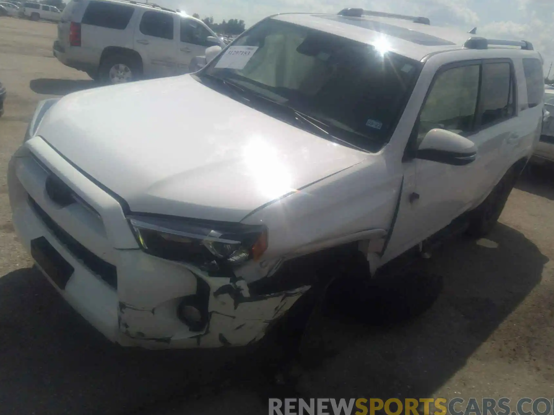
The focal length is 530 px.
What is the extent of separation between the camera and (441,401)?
3.04 metres

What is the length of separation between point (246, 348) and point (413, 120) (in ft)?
5.42

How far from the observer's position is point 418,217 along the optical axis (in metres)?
3.38

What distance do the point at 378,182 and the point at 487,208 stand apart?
284 centimetres

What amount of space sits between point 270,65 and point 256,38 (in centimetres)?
50

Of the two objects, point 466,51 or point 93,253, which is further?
point 466,51

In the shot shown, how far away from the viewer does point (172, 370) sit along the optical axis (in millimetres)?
2874

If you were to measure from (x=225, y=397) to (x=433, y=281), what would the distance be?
1.77 meters

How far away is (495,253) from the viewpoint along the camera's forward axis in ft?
17.3

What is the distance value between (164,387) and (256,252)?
1021 mm

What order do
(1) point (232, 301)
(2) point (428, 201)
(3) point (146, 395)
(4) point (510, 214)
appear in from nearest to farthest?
1. (1) point (232, 301)
2. (3) point (146, 395)
3. (2) point (428, 201)
4. (4) point (510, 214)

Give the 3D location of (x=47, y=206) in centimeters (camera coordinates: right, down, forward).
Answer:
(-116, 0, 265)

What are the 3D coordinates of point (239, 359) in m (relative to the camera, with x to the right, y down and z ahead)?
(-0.22, 0.87, 3.02)

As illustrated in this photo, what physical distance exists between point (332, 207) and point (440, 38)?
2283 millimetres

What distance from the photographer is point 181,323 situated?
2342 mm

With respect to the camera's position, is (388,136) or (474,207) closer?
(388,136)

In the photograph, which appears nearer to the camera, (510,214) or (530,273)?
(530,273)

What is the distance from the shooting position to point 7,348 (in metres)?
2.82

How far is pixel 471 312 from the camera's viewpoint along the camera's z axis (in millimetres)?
4094

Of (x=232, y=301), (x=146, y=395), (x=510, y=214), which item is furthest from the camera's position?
(x=510, y=214)

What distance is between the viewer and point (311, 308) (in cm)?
264

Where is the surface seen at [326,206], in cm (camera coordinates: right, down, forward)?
(24, -1, 253)

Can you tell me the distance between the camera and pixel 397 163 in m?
3.03
